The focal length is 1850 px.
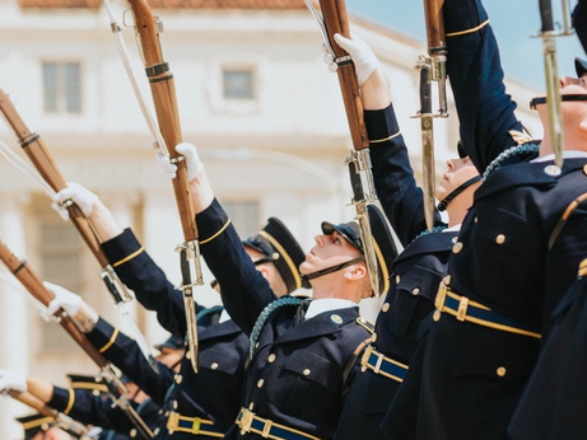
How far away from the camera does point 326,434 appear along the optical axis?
674 cm

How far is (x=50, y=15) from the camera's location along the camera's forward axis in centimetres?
5024

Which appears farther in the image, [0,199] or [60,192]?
[0,199]

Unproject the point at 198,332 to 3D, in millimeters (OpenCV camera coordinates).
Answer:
(-394, 466, 7655)

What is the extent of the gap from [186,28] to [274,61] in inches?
99.6

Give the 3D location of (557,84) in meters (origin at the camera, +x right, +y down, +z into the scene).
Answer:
(0.59, -0.30, 4.15)

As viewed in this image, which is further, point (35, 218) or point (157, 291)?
point (35, 218)

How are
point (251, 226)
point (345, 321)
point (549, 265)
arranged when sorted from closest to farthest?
point (549, 265)
point (345, 321)
point (251, 226)

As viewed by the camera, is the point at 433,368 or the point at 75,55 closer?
the point at 433,368

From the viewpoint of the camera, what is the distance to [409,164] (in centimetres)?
617

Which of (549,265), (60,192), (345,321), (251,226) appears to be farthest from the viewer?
(251,226)

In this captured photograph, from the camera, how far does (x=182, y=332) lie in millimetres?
8274

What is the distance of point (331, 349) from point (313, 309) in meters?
0.22

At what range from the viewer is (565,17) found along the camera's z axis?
411 cm

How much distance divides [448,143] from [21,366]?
140 feet

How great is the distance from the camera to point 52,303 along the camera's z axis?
885cm

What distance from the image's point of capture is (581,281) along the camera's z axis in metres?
4.14

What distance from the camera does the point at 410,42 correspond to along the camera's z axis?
4030 cm

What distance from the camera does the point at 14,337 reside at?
50158 millimetres

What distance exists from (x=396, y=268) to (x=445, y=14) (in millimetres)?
917

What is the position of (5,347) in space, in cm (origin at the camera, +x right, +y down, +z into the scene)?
(-776, 345, 5006)

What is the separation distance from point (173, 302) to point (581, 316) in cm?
420

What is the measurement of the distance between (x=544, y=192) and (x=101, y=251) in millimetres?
3790
